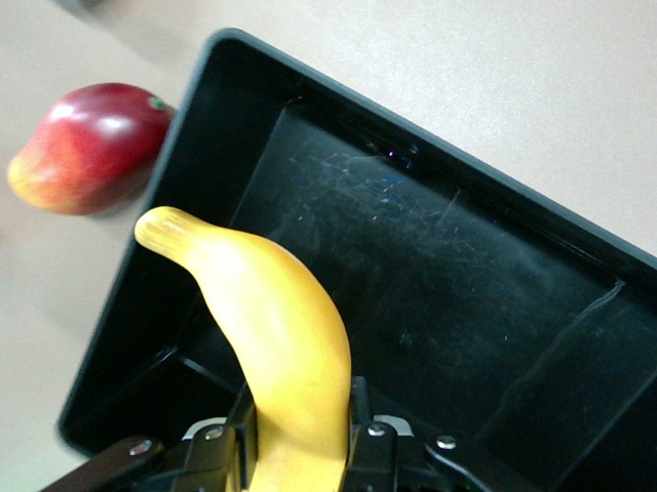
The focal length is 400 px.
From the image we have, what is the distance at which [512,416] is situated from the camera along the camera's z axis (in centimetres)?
28.4

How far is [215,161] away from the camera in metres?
0.222

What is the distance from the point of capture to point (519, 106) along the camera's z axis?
0.793ft

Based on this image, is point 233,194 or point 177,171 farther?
point 233,194

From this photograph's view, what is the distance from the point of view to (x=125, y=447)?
108 mm

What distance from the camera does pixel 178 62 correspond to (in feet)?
0.886

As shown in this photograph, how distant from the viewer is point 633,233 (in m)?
0.247

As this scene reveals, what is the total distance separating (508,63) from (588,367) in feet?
0.678

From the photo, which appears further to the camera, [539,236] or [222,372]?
[222,372]

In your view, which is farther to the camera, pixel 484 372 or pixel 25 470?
pixel 25 470

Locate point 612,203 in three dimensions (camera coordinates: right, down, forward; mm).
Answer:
(175, -29, 245)

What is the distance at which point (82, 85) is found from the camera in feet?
0.933

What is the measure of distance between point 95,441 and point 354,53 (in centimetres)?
28.0

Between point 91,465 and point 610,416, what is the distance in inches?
12.29

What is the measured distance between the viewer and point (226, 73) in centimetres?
18.4

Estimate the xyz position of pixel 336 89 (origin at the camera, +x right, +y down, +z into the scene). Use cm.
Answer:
(0.2, -6.6, 16.2)

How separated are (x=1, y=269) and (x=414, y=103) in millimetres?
355
